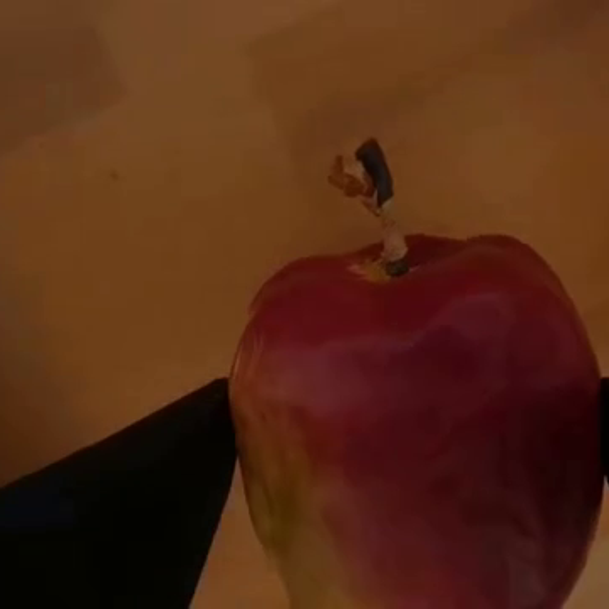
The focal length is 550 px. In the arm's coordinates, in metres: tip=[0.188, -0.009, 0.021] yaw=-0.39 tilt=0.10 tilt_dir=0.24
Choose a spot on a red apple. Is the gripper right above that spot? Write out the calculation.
Red apple: at (416, 378)
Going straight down, the gripper lands at: (424, 405)
Error right in the picture ≈ -0.005 m
Error up in the picture ≈ 0.017 m
Picture right, in the arm's axes = (cos(yaw), sin(yaw)) = (cos(-0.39), sin(-0.39)) = (0.925, -0.380)
Picture up, in the arm's axes = (-sin(yaw), cos(yaw)) = (0.380, 0.925)
Move = error right × picture right + error up × picture up = -0.005 × (0.925, -0.380) + 0.017 × (0.380, 0.925) = (0.002, 0.018) m
Goal = tip + move = (0.188, -0.009) + (0.002, 0.018) = (0.190, 0.009) m
Distance to move = √(0.002² + 0.018²) = 0.018 m
Lined up (within 0.02 m)? 0.018 < 0.02, so yes
